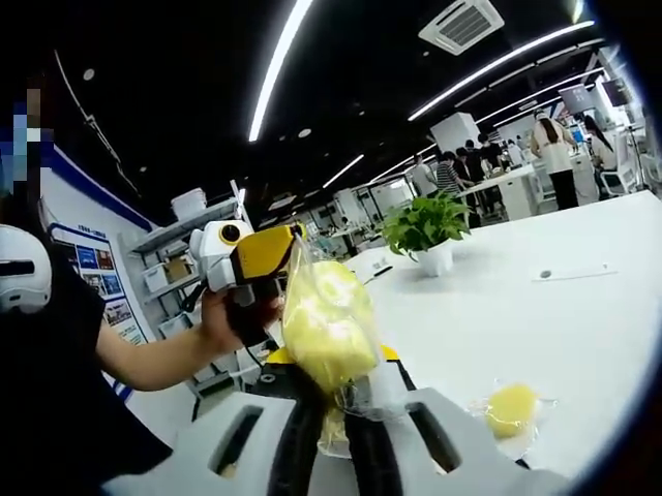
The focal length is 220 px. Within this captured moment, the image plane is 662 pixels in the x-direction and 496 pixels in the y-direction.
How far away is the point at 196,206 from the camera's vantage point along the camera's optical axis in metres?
2.036

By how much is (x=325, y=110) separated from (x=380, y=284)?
9.729ft

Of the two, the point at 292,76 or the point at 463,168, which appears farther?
the point at 463,168

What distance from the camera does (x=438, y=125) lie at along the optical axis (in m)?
4.750

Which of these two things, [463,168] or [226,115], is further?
[463,168]

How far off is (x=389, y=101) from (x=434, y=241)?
3.573 m

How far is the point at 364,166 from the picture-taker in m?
5.790

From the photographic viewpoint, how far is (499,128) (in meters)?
4.441

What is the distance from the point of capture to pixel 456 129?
4.384 metres

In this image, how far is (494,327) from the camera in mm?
367

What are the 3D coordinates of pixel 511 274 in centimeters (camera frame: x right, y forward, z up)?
(54.9, 49.9, -9.3)

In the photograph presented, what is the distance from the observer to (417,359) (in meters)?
0.423

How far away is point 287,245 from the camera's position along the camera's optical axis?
0.417ft

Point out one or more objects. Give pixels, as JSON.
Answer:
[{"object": "yellow silicone block", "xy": [323, 324]}]

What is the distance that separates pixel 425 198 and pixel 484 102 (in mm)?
6140

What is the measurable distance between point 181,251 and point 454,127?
6.550m

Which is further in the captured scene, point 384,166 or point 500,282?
point 384,166

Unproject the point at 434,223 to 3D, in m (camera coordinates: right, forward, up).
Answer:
(0.368, 0.722, 0.074)
